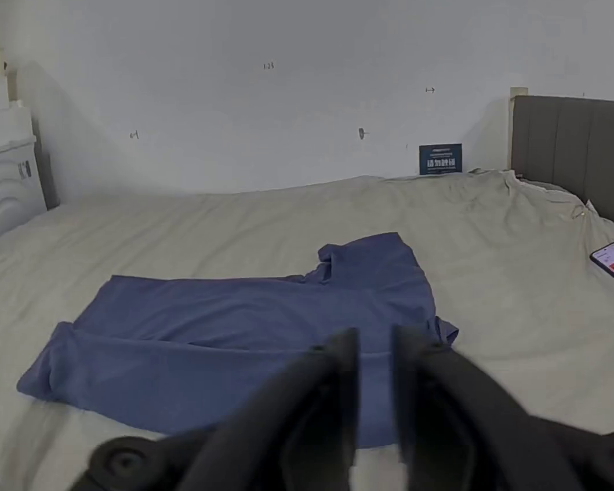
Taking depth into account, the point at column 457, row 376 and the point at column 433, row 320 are 15.0 inches apart.
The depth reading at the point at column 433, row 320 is 16.7 inches.
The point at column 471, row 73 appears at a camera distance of 40.0 inches.
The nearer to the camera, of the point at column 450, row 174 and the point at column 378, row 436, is the point at column 378, row 436.
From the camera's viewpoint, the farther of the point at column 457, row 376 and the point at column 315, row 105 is the point at column 315, row 105.
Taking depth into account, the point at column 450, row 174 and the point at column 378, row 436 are 41.3 inches apart.
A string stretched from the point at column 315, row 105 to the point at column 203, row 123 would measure 18.1 inches.
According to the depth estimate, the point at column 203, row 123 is 48.7 inches from the camera.
